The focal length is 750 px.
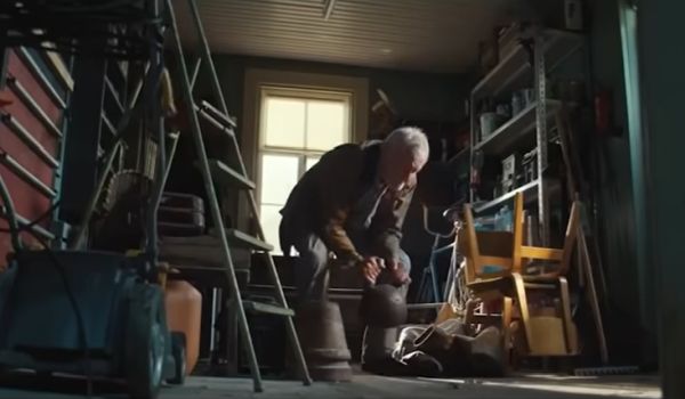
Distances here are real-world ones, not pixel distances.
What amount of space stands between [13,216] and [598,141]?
3.40 meters

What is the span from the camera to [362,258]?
3.02 m

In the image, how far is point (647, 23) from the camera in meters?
0.75

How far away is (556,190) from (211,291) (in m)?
2.10

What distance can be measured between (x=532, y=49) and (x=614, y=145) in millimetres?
841

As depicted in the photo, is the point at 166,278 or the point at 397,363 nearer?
the point at 166,278

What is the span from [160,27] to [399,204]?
189cm

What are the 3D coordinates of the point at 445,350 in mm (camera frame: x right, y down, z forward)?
(460, 674, 3354)

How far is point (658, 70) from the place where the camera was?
0.73m

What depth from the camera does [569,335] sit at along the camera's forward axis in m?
3.70

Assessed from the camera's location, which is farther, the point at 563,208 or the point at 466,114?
the point at 466,114

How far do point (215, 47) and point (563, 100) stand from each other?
10.0 feet

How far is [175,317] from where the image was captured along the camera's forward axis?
2445 mm

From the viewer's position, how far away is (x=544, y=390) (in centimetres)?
237

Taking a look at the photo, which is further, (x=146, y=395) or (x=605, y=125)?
(x=605, y=125)

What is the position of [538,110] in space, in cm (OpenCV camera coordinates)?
(114, -52, 436)

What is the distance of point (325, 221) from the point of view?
10.00 ft

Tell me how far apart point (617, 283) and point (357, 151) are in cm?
182

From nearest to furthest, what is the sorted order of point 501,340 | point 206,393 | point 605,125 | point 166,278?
1. point 206,393
2. point 166,278
3. point 501,340
4. point 605,125

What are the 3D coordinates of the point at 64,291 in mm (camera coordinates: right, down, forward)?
(-579, 191, 1567)

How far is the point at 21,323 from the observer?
1555 mm

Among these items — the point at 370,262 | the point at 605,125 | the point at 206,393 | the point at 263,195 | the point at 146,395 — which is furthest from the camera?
the point at 263,195

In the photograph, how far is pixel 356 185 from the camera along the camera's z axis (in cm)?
314
